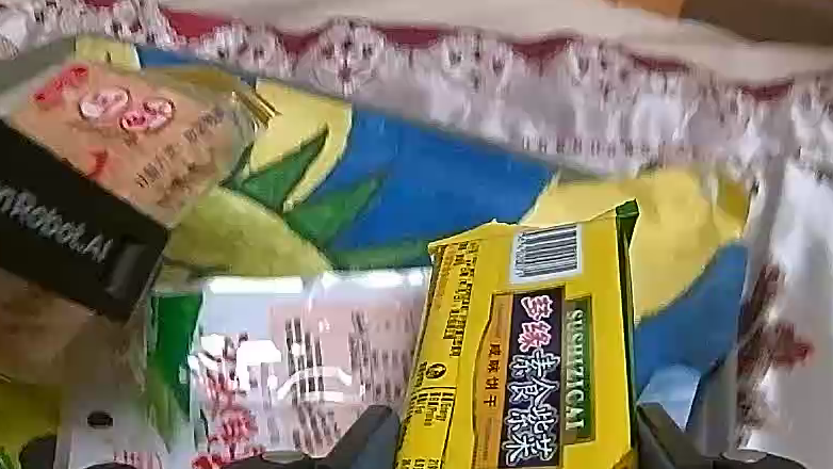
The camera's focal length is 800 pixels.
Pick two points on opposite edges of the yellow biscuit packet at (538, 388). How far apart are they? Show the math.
Real size ≈ 4.1 cm
Endpoints: (409, 390), (632, 387)
Size in pixels = √((632 - 409)² + (390 - 387)²) = 223 px
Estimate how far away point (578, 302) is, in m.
0.15
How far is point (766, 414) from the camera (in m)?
0.25
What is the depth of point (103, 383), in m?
0.20
